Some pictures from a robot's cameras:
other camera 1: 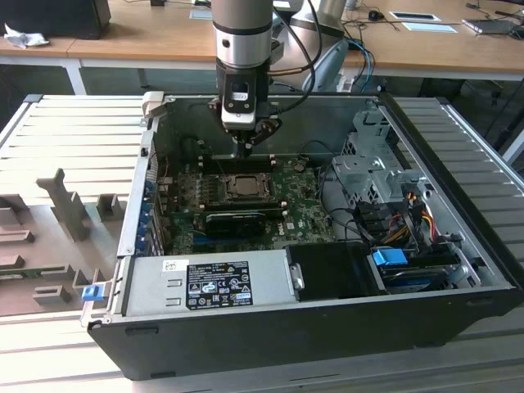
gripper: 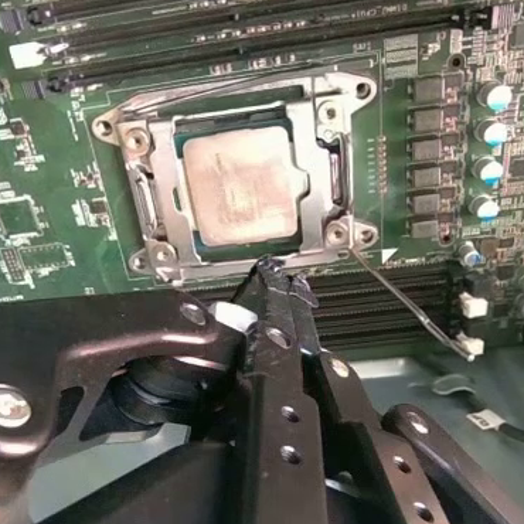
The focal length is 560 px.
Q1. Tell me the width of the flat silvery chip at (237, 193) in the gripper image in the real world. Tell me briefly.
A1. I'd say 4.4 cm.

